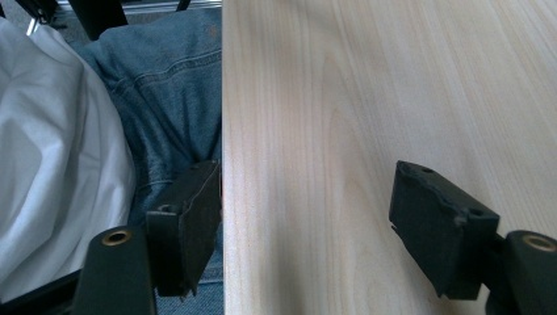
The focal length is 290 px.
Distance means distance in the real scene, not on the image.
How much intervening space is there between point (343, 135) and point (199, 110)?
170mm

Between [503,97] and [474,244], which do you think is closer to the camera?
[474,244]

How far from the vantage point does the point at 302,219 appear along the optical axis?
0.474 feet

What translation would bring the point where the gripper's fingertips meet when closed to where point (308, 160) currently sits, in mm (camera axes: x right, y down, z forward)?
(8, -5, 44)

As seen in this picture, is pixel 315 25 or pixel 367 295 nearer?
pixel 367 295

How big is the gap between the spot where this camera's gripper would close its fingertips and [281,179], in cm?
4.2

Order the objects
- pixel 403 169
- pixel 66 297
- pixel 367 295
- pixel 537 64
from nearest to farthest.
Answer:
1. pixel 66 297
2. pixel 403 169
3. pixel 367 295
4. pixel 537 64

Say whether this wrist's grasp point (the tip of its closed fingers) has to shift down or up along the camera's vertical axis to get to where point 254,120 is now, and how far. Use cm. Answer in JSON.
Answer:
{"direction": "up", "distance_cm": 2.8}

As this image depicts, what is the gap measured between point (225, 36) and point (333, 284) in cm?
16.4

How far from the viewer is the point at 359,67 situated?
179 mm

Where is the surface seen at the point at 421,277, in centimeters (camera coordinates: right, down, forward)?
(6.6, 5.6, 13.2)

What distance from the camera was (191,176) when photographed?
87 millimetres

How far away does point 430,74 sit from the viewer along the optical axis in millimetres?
174

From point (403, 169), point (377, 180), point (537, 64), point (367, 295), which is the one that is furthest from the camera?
point (537, 64)

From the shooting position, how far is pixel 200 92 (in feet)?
0.932

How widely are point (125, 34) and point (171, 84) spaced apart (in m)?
0.090

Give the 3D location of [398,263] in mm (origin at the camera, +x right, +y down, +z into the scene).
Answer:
(57, 50, 135)

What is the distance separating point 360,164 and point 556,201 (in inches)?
3.83

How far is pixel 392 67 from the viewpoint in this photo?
177mm

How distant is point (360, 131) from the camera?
162 millimetres

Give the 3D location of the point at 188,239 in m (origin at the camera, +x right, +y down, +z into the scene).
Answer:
(-0.022, 0.020, 0.071)

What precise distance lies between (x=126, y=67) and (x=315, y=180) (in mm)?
246

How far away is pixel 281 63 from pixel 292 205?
0.091 metres

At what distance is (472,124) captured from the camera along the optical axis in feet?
0.526

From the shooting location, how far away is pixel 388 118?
0.538ft

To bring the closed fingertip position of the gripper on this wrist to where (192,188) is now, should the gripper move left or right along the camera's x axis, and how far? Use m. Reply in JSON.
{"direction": "left", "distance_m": 0.033}

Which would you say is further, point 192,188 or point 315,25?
point 315,25
